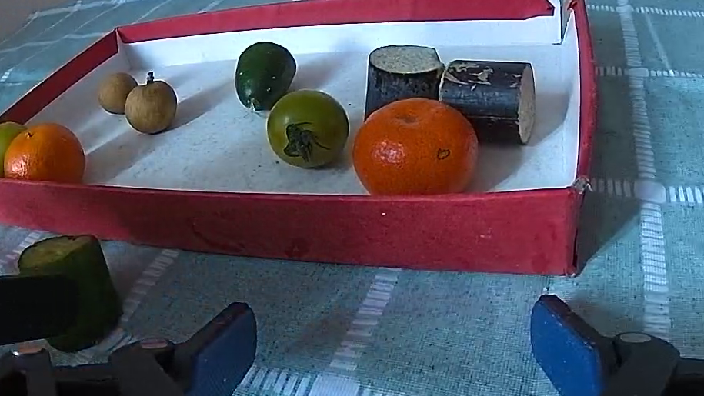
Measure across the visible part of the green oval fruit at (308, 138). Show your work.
True size: about 3.3 cm
Opposite edges: (308, 90), (308, 168)
Size in pixels = 168 - 90 = 78 px
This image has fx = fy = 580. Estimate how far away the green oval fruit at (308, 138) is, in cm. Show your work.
Distance = focal length * true size / size in pixels = 580 * 3.3 / 78 = 24.5 cm
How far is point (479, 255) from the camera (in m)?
0.179
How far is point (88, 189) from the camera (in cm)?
20.5
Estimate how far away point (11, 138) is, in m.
0.267
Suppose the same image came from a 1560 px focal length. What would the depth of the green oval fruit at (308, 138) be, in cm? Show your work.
Distance = focal length * true size / size in pixels = 1560 * 3.3 / 78 = 66.0 cm
